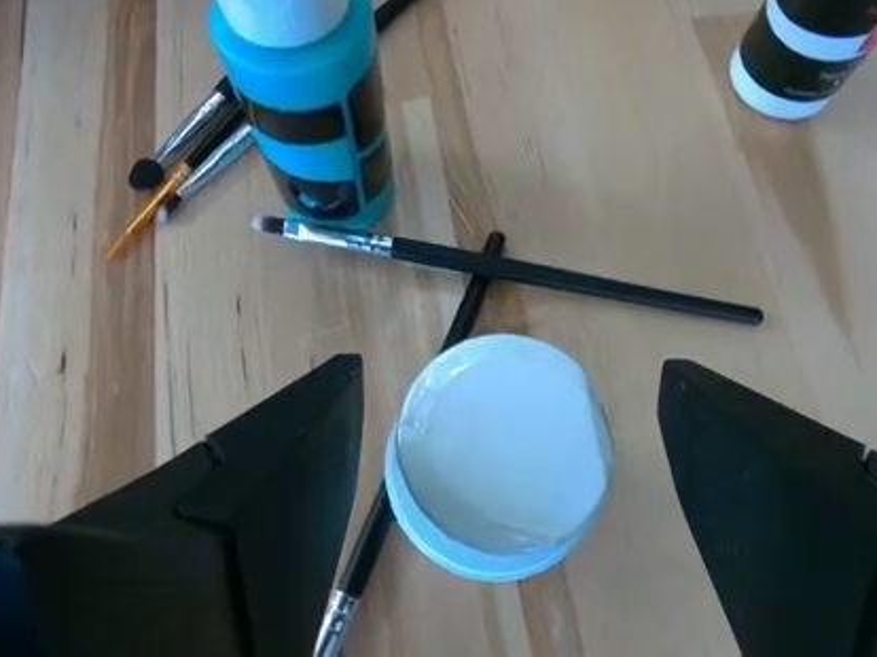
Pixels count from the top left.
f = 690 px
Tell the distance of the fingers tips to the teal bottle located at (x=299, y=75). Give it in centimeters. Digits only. 7.6
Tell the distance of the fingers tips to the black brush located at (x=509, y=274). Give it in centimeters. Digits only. 8.2
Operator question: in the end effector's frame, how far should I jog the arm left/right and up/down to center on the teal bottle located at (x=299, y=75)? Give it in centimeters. 4.0 to the left and 4.7 up
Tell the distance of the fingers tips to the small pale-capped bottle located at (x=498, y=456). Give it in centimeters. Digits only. 3.3
